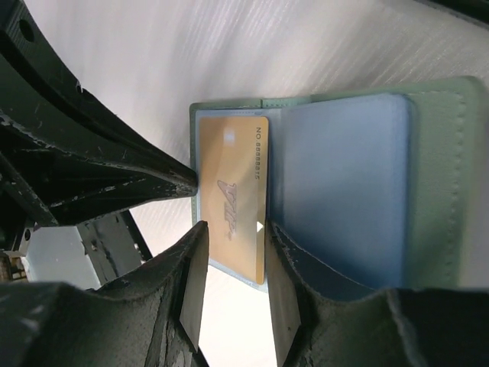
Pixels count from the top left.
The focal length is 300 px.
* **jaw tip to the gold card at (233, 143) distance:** 4 cm.
